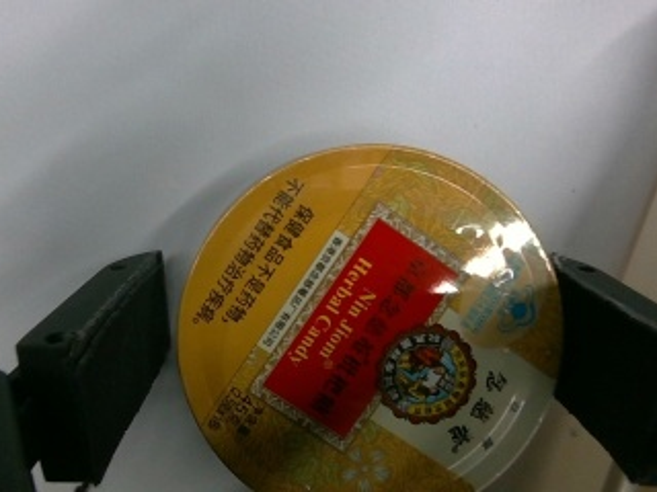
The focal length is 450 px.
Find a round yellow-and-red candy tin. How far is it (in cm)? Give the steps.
Location: (372, 329)
Edge pixels: (181, 317), (559, 317)
Size in pixels = 559 − 181 = 378 px
True size ≈ 6.7 cm
Depth = focal length × true size / size in pixels = 450 × 6.7 / 378 = 8.0 cm
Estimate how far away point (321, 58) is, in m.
0.103
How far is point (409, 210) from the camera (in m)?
0.077
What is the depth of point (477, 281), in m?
0.078
